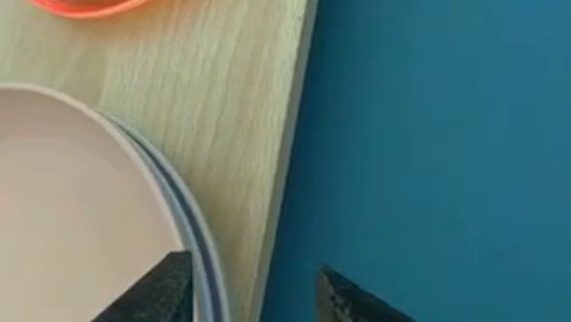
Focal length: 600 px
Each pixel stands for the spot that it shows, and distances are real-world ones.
### need distance pixel (306, 88) to pixel (326, 224)
I'd say 6.2 cm.

### Between pixel (515, 304) and pixel (341, 289), which is nearer the lens?
Pixel (341, 289) is closest.

### As seen in the photo, which lies farther from the camera: pixel (306, 88) or pixel (19, 224)?
Pixel (306, 88) is farther.

### Let me know whether pixel (326, 224) is farther from the camera than 20 cm. (yes/no)
Yes

### Estimate the camera's range to pixel (462, 50).
Depth: 25.5 cm.

